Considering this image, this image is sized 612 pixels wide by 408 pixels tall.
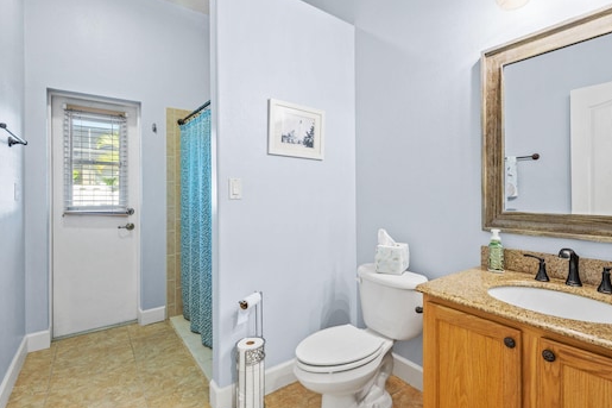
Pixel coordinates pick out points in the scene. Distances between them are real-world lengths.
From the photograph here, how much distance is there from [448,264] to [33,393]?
258 centimetres

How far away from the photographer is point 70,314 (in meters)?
2.90

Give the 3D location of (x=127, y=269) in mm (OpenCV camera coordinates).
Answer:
(-1627, 597, 3113)

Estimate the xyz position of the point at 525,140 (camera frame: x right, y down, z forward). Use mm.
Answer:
(1041, -298, 1372)

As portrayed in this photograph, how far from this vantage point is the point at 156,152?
10.1 feet

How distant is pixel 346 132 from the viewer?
7.54 ft

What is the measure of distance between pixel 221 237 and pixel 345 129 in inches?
46.0

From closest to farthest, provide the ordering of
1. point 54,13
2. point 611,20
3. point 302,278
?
point 611,20 → point 302,278 → point 54,13

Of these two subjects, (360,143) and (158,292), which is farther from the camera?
(158,292)

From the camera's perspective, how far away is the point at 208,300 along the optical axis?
2.38 metres

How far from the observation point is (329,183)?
7.33 feet

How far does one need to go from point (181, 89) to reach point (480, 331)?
3231mm

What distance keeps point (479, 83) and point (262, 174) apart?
1305 mm

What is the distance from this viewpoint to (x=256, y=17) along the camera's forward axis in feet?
6.10

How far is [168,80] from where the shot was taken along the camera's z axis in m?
3.12

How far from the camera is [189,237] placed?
2.78 m

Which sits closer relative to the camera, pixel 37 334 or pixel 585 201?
pixel 585 201

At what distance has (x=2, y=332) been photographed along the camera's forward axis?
1.99 metres

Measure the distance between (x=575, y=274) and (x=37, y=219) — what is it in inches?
137

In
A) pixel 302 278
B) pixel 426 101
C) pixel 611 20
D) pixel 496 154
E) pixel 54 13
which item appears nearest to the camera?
pixel 611 20

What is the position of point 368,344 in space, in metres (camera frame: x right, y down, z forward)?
(0.33, 0.72, 1.61)

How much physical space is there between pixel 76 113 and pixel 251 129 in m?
1.97

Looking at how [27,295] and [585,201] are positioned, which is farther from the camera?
[27,295]
